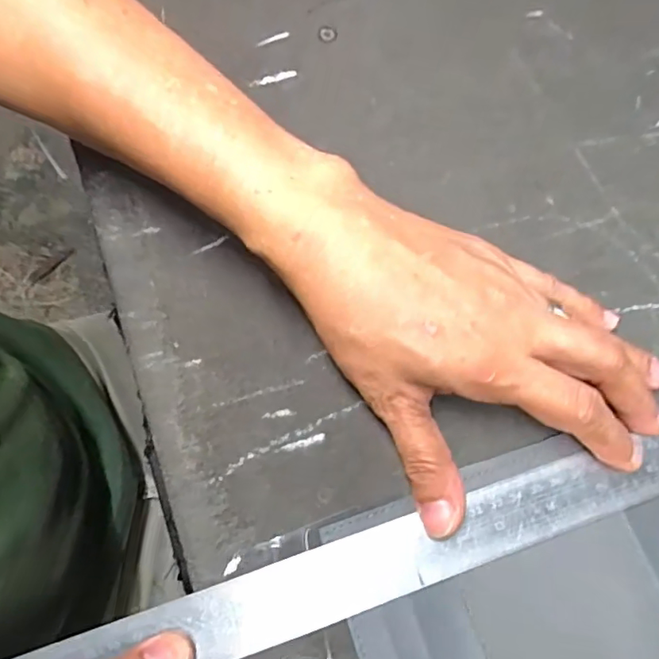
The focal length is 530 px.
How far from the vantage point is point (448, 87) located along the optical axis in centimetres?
32.0

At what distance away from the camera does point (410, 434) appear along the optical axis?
218 mm

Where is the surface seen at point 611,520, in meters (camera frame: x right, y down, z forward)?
(0.124, 0.084, 0.218)

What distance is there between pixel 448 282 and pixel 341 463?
95 millimetres

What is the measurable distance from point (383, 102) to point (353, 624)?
27.9 cm

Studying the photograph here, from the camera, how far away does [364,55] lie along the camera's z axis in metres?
0.334

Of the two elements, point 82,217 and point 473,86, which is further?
point 82,217

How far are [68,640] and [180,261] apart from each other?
177mm

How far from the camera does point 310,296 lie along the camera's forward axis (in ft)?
0.703

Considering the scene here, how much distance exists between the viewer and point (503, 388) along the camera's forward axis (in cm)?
20.4

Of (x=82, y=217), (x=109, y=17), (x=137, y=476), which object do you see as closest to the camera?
(x=109, y=17)

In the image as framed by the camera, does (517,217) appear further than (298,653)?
Yes

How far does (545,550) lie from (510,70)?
275mm

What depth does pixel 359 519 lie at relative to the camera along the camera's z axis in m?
0.225

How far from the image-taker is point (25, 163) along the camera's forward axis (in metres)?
1.464

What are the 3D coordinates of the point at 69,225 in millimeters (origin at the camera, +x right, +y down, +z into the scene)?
(-611, -239, 1331)

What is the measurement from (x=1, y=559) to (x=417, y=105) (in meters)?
0.328

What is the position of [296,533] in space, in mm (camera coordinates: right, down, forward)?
(-14, 89, 224)

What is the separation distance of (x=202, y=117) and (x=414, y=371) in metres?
0.131

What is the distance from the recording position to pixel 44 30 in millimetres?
230

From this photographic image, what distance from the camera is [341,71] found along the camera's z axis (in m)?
0.332

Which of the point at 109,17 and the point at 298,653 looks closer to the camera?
the point at 298,653

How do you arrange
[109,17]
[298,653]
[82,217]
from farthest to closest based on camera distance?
[82,217], [109,17], [298,653]
